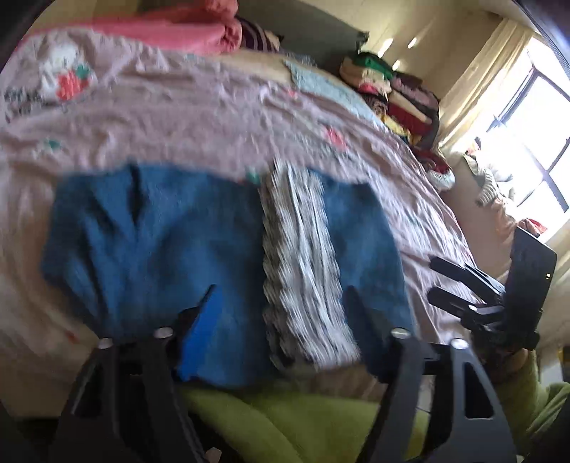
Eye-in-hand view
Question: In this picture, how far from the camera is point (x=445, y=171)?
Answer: roughly 1.324 meters

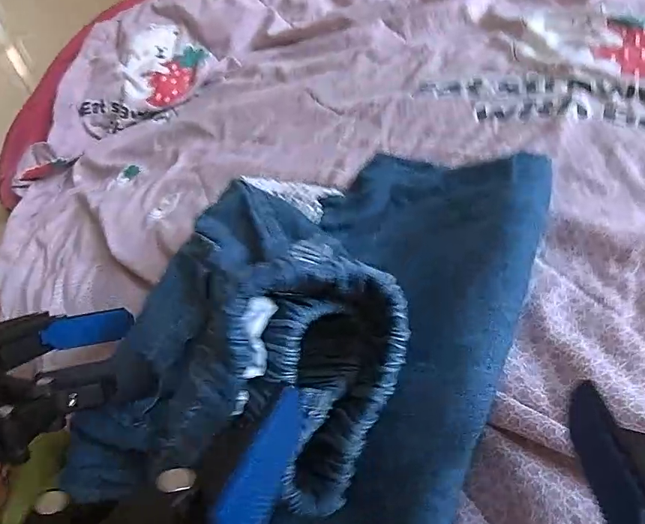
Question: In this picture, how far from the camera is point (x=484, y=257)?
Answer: roughly 0.153 meters

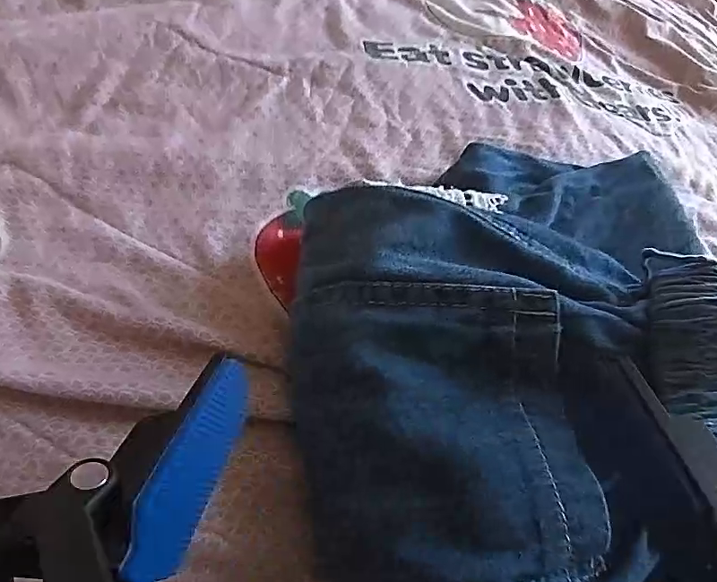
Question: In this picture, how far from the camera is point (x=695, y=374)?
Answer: roughly 0.144 meters

